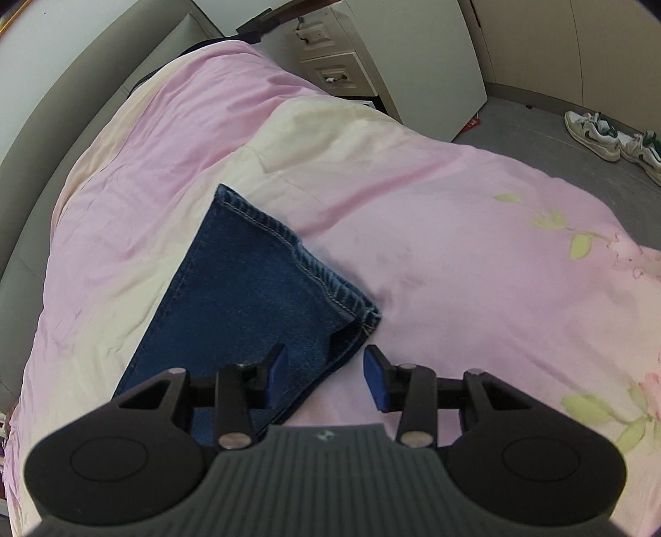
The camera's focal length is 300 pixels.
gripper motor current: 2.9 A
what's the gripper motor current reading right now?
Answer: 2.9 A
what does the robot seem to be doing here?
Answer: handling or folding a denim garment
How far apart are point <137, 138> and the white bedside cabinet at <372, 54> in real space, point to point?
Answer: About 647 millimetres.
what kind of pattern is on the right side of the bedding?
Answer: it has a floral print with green leaves and pink flowers.
what's the real distance the spot at <289, 244> to point <467, 223>
Answer: About 127 millimetres.
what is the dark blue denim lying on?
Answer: the pink and cream bedding
How much distance separates the camera from point <267, 510>?
Answer: About 38 millimetres.
whats closer to the camera the white bedside cabinet at <372, 54> or the spot at <289, 244>
Answer: The spot at <289, 244>.
